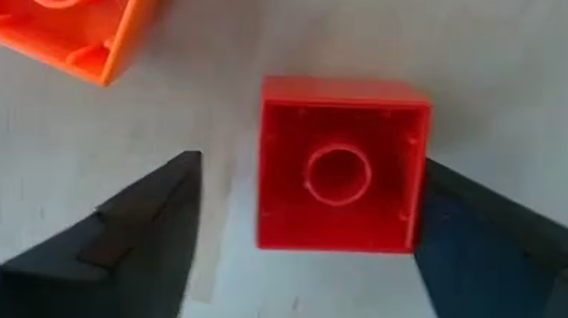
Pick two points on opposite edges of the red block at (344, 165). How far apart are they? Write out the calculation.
Real size ≈ 3.2 cm
Opposite edges: (258, 161), (422, 169)
Size in pixels = √((422 − 258)² + (169 − 161)²) = 164 px
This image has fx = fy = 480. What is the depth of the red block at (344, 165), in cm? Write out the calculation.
Distance = focal length × real size ÷ size in pixels = 480 × 3.2 ÷ 164 = 9.4 cm
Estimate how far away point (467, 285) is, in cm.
7.8
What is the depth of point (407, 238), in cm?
9.3
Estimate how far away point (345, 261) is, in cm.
12.3
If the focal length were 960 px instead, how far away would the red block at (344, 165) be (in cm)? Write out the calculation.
Distance = focal length × real size ÷ size in pixels = 960 × 3.2 ÷ 164 = 18.7 cm
